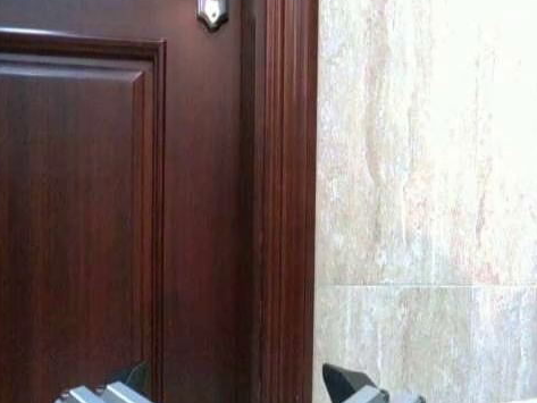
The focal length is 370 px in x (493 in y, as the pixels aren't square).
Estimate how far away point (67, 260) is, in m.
0.54
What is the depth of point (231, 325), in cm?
57.2
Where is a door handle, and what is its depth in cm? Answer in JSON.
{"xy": [208, 16], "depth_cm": 54.6}
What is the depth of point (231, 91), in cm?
56.1
